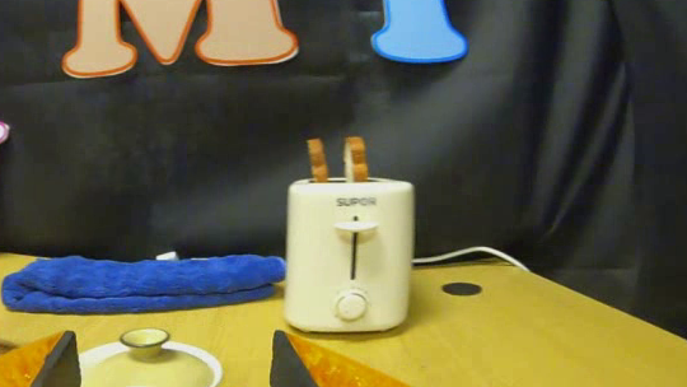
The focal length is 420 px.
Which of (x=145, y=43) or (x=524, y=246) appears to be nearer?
(x=145, y=43)

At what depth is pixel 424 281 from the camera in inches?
23.36

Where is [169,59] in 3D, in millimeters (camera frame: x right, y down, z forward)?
(-264, -244, 570)

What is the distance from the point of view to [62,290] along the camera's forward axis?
385 millimetres

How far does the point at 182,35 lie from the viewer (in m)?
0.566

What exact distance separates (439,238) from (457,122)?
0.207 m

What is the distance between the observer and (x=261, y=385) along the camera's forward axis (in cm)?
29.4

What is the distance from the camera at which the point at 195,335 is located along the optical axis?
1.253ft

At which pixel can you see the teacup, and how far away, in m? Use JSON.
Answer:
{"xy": [149, 385], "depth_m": 0.179}

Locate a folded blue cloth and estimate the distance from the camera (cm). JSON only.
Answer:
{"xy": [136, 281], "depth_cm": 44.4}

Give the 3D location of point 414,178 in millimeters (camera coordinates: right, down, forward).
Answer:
(114, -24, 643)

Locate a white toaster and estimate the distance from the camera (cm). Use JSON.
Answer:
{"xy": [350, 253], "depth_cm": 39.2}

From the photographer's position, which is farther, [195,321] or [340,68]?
[340,68]

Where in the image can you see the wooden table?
[556,358]

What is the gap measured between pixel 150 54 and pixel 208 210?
310mm

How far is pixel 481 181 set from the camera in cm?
64.6

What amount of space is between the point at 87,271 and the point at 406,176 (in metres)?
0.490

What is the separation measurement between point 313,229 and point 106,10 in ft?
1.762

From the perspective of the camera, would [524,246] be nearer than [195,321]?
No

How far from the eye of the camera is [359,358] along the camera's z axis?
0.355 m

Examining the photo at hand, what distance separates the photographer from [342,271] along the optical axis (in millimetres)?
393
